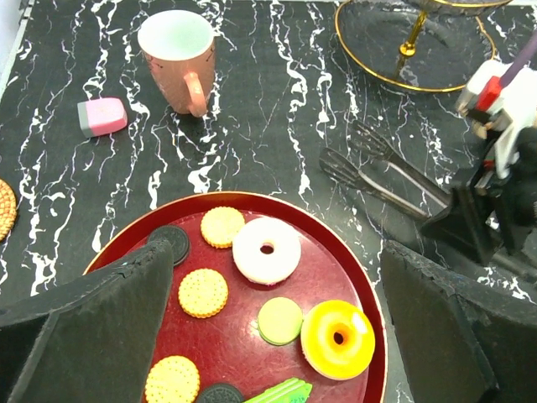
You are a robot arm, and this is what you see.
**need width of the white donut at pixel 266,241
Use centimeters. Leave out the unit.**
6.9

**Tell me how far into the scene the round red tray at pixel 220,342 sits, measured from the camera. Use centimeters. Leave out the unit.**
34.9

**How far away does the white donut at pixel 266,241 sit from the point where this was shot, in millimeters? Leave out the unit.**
375

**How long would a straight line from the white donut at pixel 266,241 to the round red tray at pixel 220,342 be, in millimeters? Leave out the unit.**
107

